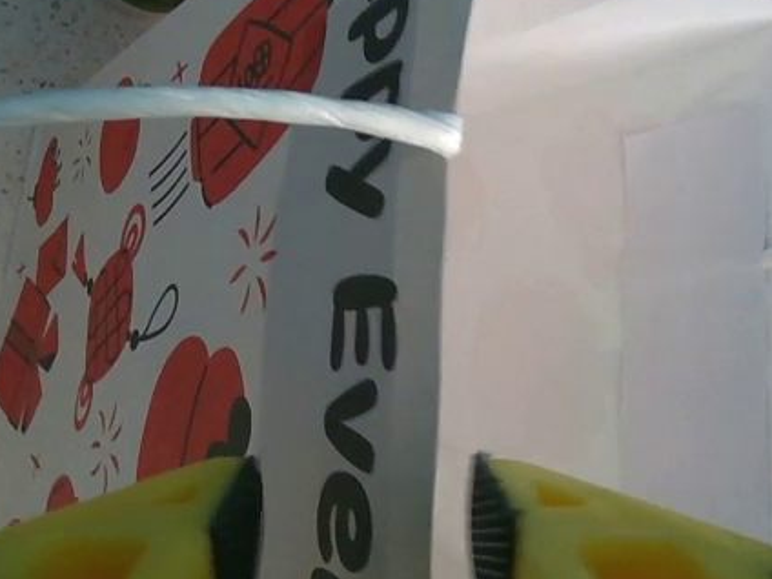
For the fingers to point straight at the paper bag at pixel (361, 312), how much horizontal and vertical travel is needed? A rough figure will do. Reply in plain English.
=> You point straight at the paper bag at pixel (361, 312) after moving 0 centimeters to the left and 2 centimeters up.
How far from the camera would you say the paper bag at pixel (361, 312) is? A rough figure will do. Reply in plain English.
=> The depth at the paper bag at pixel (361, 312) is 10 centimeters.
